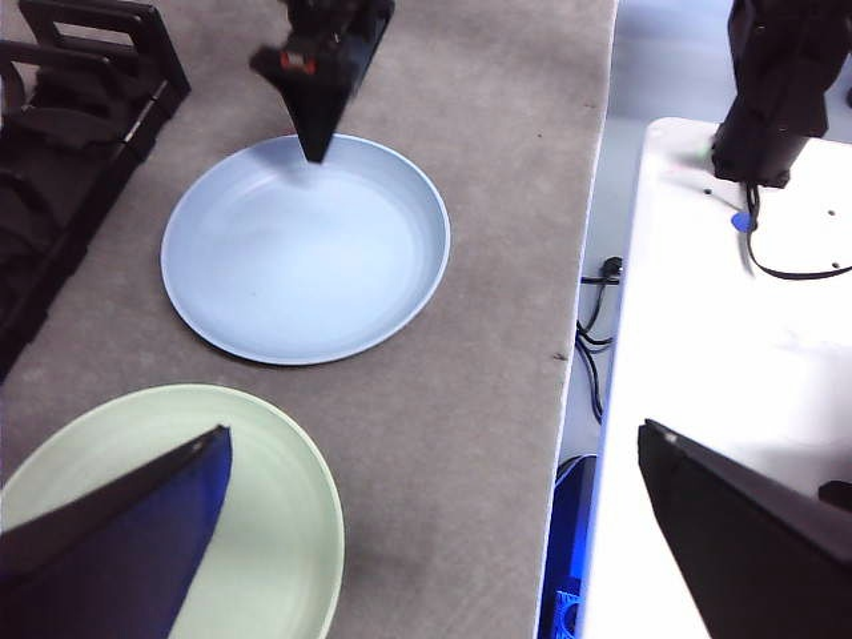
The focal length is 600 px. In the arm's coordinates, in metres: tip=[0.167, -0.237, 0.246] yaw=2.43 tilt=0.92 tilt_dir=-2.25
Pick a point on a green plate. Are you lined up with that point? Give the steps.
Green plate: pixel (268, 506)
Going straight down, the gripper lands at: (459, 597)
Error right in the image: about -0.108 m
Error up in the image: about 0.048 m
Image right, in the arm's axes = (cos(yaw), sin(yaw)) = (cos(2.43), sin(2.43)) = (-0.757, 0.653)
Image up, in the arm's axes = (-sin(yaw), cos(yaw)) = (-0.653, -0.757)
Move = error right * image right + error up * image up = -0.108 * (-0.757, 0.653) + 0.048 * (-0.653, -0.757) = (0.050, -0.107) m
New position = tip + move = (0.167, -0.237) + (0.050, -0.107) = (0.217, -0.344) m
Distance to move = sqrt(0.050^2 + (-0.107)^2) = 0.118 m
Lined up (within 0.02 m)? 0.118 >= 0.02, so no
